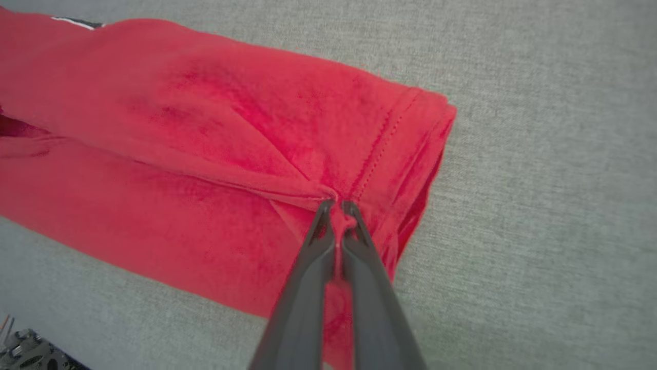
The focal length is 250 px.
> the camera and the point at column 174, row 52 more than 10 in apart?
no
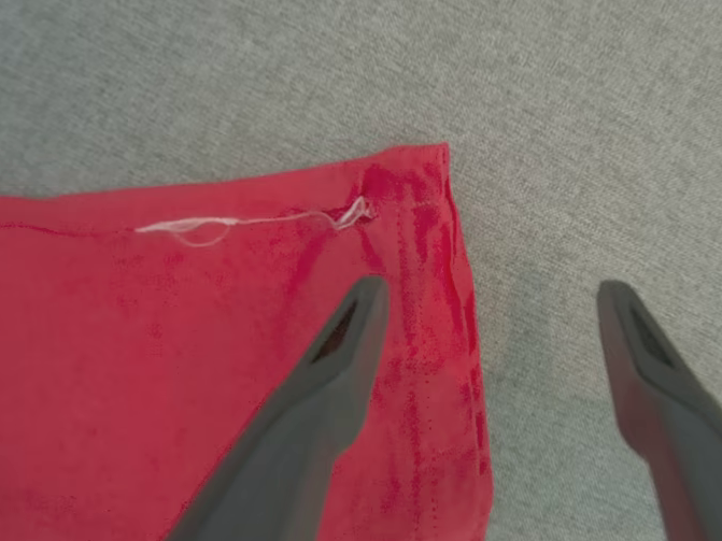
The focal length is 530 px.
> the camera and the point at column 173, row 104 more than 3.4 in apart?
yes
